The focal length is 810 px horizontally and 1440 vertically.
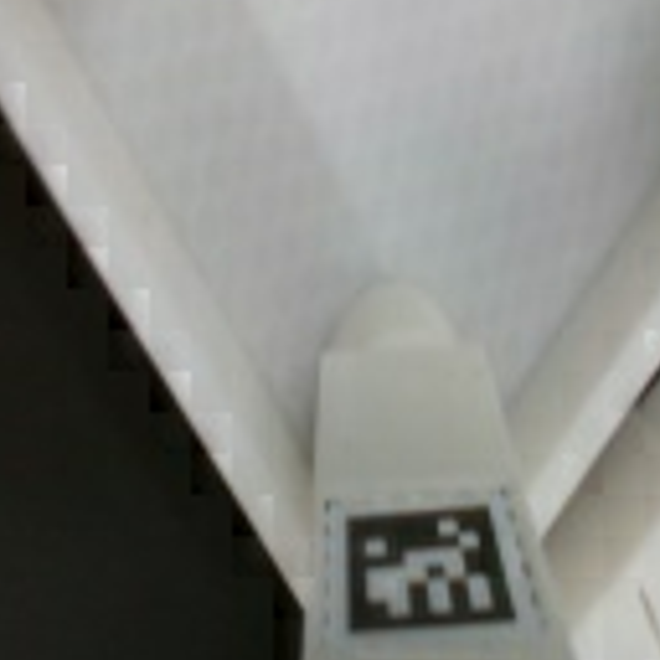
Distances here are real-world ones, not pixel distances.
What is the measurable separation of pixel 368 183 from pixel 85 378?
0.067 metres

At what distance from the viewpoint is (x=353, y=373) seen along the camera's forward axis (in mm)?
124

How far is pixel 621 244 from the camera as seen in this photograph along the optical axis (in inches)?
7.07

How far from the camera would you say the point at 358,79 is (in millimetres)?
174

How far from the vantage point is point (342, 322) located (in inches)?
7.09

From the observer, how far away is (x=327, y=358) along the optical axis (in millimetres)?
137

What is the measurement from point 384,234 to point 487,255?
0.023m

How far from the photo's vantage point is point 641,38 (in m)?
0.174

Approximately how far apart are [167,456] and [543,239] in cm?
8.9

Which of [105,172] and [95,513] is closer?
[105,172]

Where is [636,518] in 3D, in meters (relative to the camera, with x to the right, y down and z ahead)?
(0.065, 0.023, 0.168)

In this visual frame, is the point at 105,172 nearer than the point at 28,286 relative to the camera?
Yes

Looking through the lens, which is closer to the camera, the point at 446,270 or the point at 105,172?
the point at 105,172

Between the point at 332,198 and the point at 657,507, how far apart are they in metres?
0.078

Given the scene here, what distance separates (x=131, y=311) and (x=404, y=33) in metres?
0.065

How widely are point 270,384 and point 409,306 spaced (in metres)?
0.033

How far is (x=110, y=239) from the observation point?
0.495ft

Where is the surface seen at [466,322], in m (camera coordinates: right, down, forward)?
(0.031, -0.001, 0.182)

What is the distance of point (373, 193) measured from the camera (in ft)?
0.583

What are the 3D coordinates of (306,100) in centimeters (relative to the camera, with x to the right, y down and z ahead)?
(-0.5, -2.7, 17.5)

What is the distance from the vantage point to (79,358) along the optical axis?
7.26 inches
